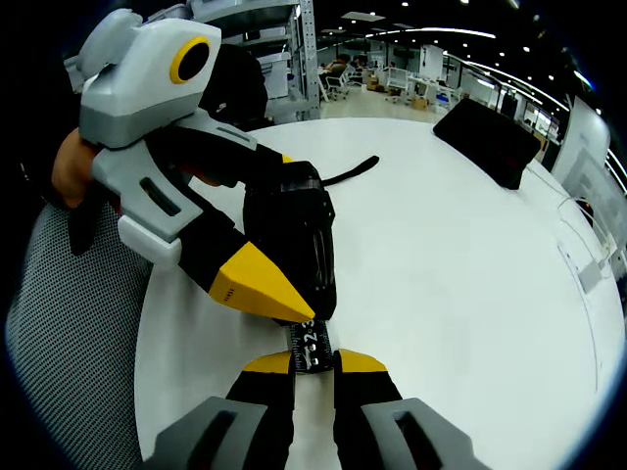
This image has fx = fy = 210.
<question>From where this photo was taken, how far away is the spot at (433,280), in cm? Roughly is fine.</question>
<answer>15 centimetres</answer>
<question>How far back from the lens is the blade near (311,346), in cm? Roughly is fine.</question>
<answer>11 centimetres</answer>
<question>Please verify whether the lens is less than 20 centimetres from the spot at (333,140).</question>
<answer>Nope</answer>
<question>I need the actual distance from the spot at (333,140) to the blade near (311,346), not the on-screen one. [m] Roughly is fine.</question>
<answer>0.32 metres</answer>
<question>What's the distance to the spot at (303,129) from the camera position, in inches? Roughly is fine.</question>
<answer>15 inches</answer>
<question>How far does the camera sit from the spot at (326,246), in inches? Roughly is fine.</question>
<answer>4 inches</answer>
